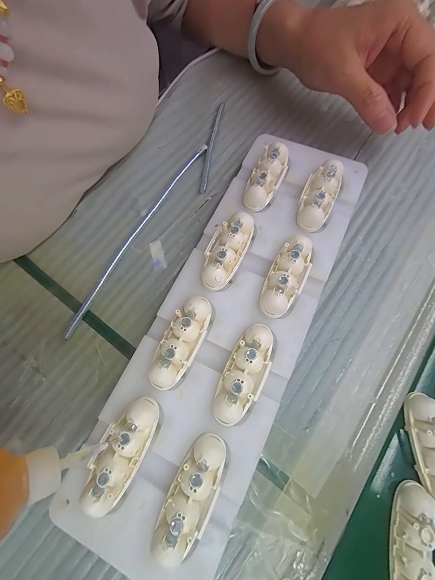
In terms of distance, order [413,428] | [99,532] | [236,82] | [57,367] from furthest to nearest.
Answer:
[236,82]
[57,367]
[413,428]
[99,532]

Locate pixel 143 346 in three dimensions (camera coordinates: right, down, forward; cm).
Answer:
(-5.1, 3.8, 17.8)

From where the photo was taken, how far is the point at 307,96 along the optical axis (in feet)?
0.912

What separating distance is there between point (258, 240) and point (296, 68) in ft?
0.564

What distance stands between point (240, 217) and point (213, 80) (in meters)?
0.204

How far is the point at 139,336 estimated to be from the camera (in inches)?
8.02

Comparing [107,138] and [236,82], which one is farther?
[236,82]

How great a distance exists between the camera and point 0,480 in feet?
0.337

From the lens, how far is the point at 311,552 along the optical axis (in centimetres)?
15.5

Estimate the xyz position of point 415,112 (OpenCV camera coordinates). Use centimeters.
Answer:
(14.6, -13.1, 19.3)

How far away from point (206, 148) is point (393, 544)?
328 millimetres

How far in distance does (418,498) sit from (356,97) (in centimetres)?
28.0

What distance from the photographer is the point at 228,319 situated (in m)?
0.185

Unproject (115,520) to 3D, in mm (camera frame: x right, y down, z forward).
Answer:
(-57, 129, 147)

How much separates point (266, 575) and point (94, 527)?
103 millimetres

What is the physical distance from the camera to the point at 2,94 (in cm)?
14.9

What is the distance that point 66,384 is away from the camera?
19.0 centimetres

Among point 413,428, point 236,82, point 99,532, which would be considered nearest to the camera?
point 99,532

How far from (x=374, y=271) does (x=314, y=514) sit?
0.173 m

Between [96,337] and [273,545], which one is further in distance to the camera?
[96,337]

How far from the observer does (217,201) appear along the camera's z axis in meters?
0.239

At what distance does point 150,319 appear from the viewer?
0.682 feet

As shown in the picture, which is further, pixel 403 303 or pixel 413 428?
pixel 403 303
